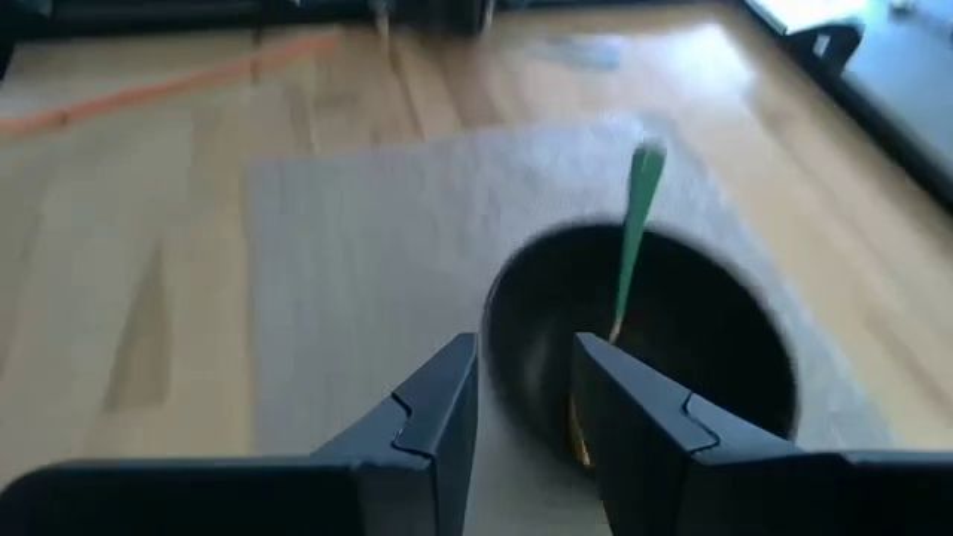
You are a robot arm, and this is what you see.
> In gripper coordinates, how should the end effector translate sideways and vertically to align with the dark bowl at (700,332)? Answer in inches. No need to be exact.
right: 4 in, down: 3 in
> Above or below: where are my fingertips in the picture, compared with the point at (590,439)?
above
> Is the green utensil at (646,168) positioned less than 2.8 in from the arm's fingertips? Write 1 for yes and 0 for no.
0
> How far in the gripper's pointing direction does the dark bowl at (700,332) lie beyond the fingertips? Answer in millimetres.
approximately 142 mm
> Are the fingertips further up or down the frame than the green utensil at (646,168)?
down
